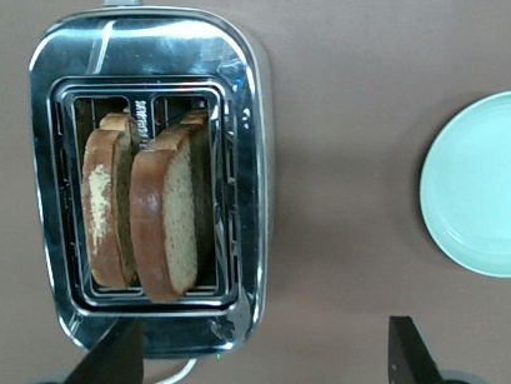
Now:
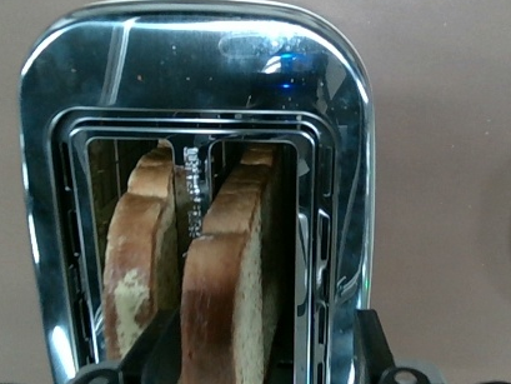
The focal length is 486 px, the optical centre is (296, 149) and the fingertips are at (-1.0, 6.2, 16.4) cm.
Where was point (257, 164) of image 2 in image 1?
[192, 123]
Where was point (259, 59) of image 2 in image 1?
[181, 42]
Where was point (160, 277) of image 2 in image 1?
[118, 175]
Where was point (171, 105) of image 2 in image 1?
[127, 73]
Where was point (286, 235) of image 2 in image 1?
[209, 171]
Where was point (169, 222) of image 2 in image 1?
[126, 146]
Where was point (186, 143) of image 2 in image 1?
[137, 98]
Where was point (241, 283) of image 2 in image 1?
[170, 179]
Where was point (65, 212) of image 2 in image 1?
[58, 149]
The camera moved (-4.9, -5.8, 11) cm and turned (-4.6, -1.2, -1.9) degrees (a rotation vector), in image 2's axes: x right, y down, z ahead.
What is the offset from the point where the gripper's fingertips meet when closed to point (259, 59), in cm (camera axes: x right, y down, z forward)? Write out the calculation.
Same point in image 1: (181, 42)
Lens distortion: small
Without the rotation = (181, 42) rotated by (4.6, 1.2, 1.9) degrees = (194, -3)
Shift in x = 194 − 259 = -65 px
Pixels from centre = 194 − 296 = -102 px
Depth = (focal length × move right − pixels from centre × move ahead) / shift = (486 × (-4.9) − (-102) × 11) / (-65) = (-2381.4 − (-1122)) / (-65) = -1259.4 / (-65) = 19.4 cm
Right of the camera = (x − centre x) × depth / focal length = (259 − 296) × 19.4 / 486 = -1.5 cm
Down from the camera = (y − centre y) × depth / focal length = (59 − 149) × 19.4 / 486 = -3.6 cm
Offset = (right, down, depth) − fingertips = (-1.5, -3.6, 19.4) − (-1.0, 6.2, 16.4) = (-0.5, -9.8, 3.0) cm
Would closing now pinch that exact spot? no
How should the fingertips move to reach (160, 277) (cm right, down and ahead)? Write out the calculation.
Same point in image 1: (118, 175)
Lens distortion: small
Without the rotation = (118, 175) rotated by (4.6, 1.2, 1.9) degrees = (129, 130)
Shift in y = 130 − 277 = -147 px
Pixels from centre = 130 − 149 = -19 px
Depth = (focal length × move down − pixels from centre × move ahead) / shift = (486 × (-5.8) − (-19) × 11) / (-147) = (-2818.8 − (-209)) / (-147) = -2609.8 / (-147) = 17.8 cm
Right of the camera = (x − centre x) × depth / focal length = (160 − 296) × 17.8 / 486 = -5.0 cm
Down from the camera = (y − centre y) × depth / focal length = (277 − 149) × 17.8 / 486 = 4.7 cm
Offset = (right, down, depth) − fingertips = (-5.0, 4.7, 17.8) − (-1.0, 6.2, 16.4) = (-4.0, -1.5, 1.4) cm
Would closing now pinch that exact spot? maybe
